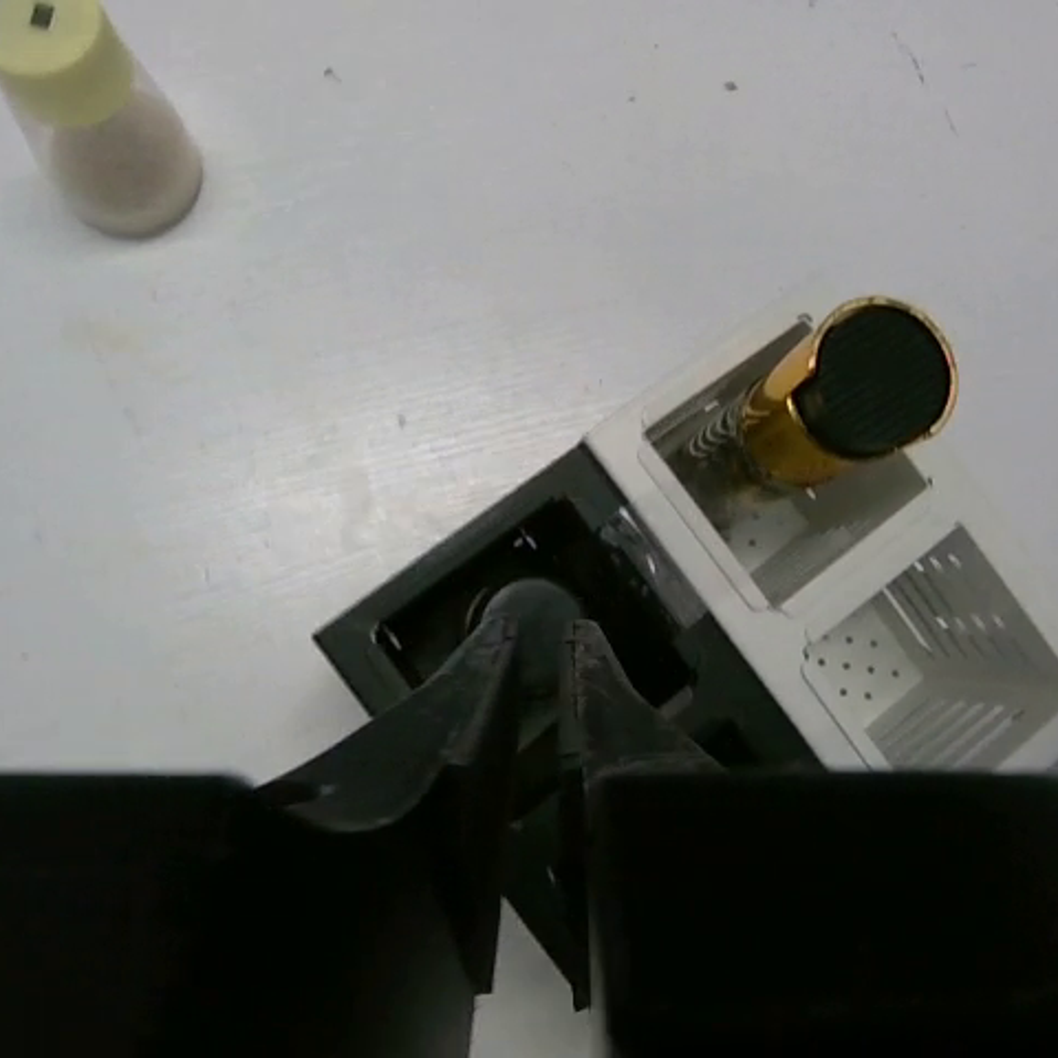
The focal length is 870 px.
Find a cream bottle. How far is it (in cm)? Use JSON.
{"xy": [84, 113], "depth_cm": 32.1}
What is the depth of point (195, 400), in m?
0.395
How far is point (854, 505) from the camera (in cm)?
31.2
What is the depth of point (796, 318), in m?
0.304
